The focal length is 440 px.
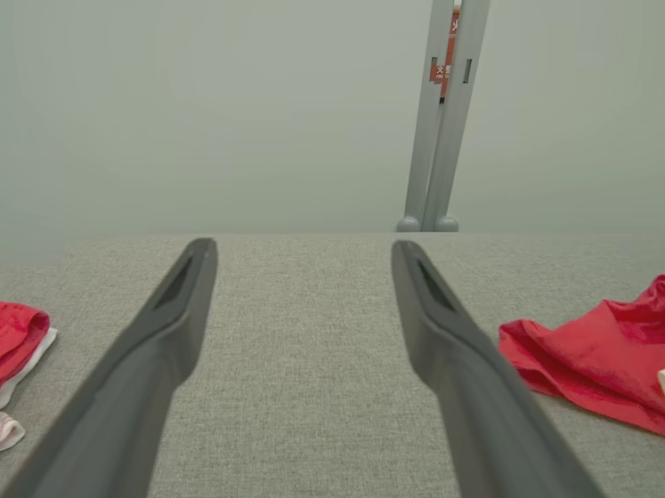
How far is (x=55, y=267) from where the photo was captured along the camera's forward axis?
1.208ft

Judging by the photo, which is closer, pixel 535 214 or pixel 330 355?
pixel 330 355

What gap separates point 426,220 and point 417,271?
69.0 cm

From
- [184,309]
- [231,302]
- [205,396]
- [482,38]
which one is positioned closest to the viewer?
[184,309]

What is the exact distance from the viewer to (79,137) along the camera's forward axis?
0.630 m

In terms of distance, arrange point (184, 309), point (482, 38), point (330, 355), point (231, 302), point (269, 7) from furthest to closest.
1. point (482, 38)
2. point (269, 7)
3. point (231, 302)
4. point (330, 355)
5. point (184, 309)

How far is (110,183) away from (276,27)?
0.360 meters

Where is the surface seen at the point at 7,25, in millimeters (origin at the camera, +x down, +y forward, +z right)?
(-312, 540, -450)

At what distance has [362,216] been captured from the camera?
756mm

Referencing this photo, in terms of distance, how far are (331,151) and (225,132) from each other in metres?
0.168

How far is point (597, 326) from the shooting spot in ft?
0.927

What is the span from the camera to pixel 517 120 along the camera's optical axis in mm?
694

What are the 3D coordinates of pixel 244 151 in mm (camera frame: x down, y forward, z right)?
(-154, 672, -139)

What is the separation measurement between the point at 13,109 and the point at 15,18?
132 mm

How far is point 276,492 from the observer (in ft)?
0.682

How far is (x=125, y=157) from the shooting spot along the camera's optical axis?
2.152 feet

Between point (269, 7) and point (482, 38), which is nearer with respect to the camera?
point (269, 7)

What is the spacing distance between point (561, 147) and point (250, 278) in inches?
23.50

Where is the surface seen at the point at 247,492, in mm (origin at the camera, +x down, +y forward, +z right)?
(116, 207, -41)

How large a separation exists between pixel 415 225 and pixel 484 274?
38.8 cm

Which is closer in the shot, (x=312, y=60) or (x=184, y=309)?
(x=184, y=309)

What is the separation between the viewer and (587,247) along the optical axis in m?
0.442

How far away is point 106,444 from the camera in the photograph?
5.9 cm
